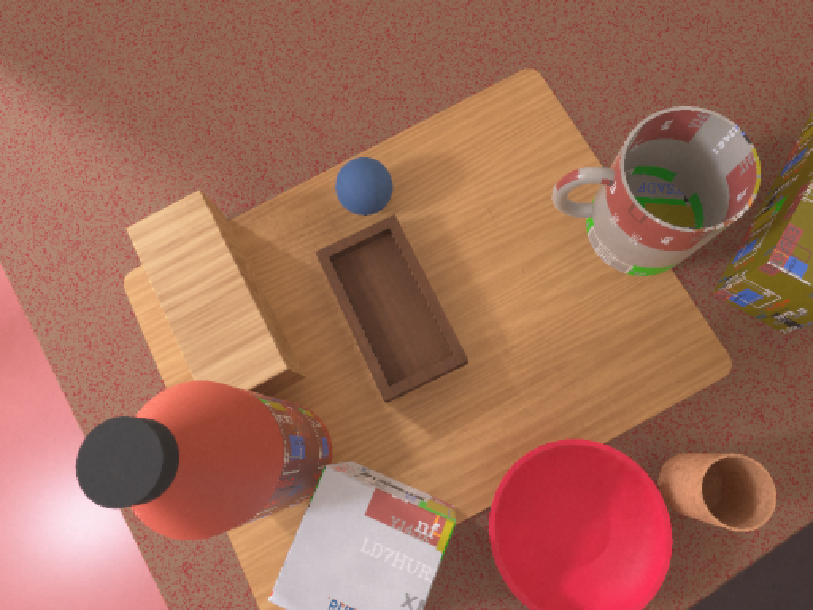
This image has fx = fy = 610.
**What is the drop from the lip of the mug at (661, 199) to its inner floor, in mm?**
83

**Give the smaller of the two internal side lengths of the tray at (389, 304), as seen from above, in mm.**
46

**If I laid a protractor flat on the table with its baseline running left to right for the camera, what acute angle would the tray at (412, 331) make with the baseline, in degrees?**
65

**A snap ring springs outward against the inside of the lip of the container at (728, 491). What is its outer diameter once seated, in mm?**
36

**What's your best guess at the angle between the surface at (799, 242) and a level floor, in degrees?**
0

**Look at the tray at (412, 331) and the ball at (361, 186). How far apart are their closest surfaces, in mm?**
8

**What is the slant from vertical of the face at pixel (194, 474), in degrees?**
27

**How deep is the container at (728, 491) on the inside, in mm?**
61

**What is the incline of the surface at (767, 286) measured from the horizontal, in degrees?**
90

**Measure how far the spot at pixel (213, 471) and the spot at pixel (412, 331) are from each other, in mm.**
197

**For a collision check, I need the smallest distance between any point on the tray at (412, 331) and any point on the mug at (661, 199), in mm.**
95

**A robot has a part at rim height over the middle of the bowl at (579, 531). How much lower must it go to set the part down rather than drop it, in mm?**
27

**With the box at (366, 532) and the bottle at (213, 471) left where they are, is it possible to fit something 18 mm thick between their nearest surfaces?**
nope

